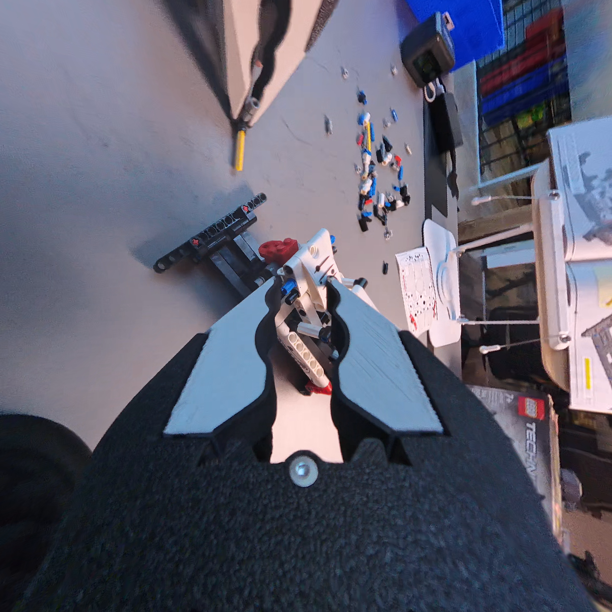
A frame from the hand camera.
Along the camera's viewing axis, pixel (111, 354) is 14.3 centimetres out.
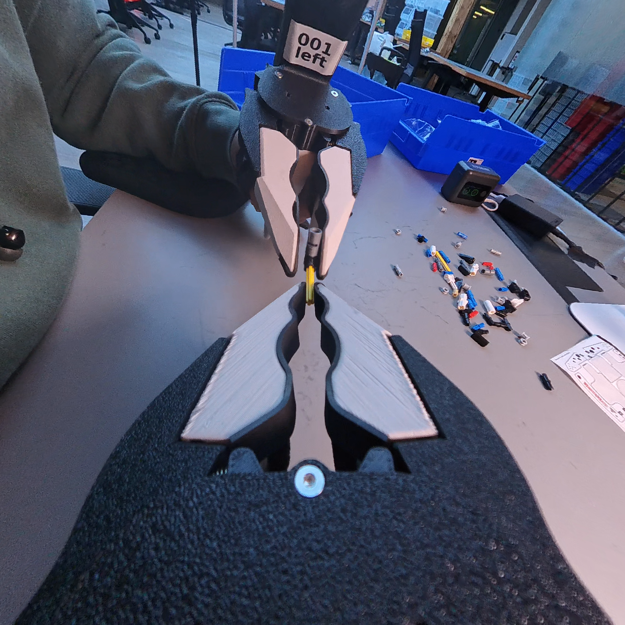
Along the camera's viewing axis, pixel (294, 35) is 17.2 centimetres out.
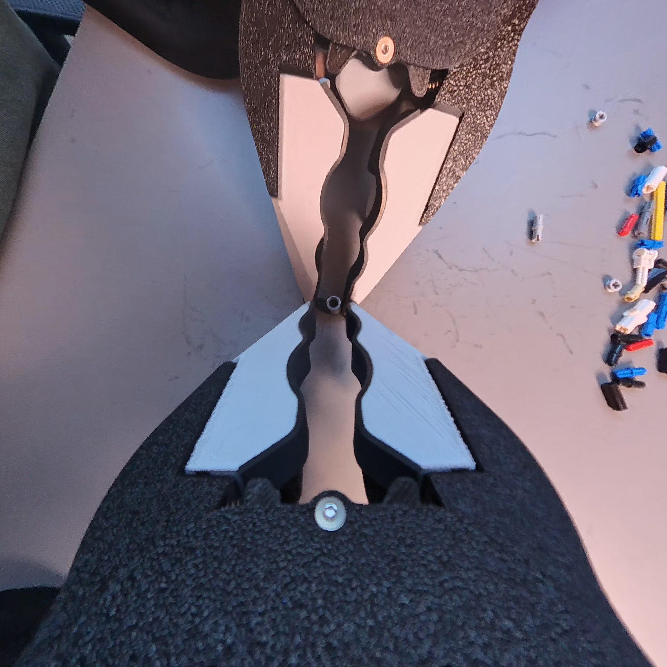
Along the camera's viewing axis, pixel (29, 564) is 15.3 centimetres out.
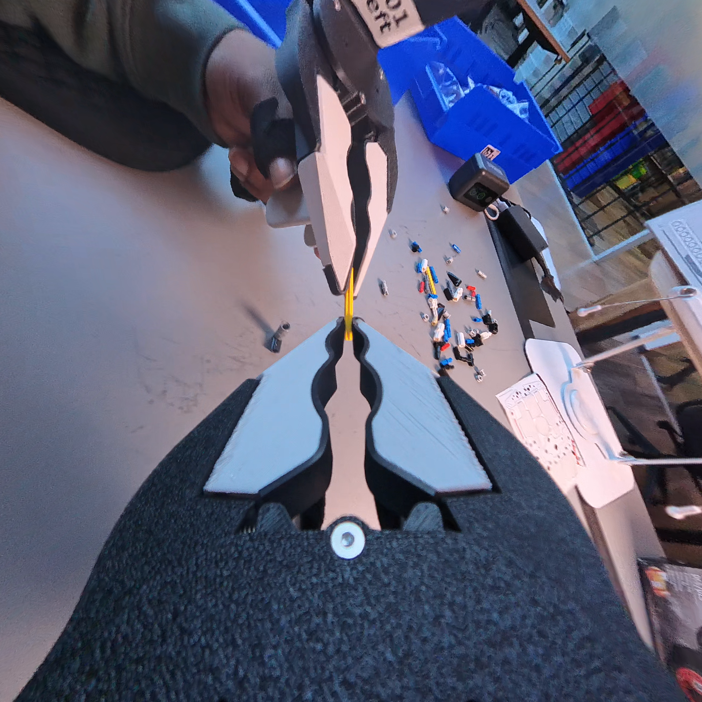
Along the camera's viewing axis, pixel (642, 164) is 348.9 centimetres out.
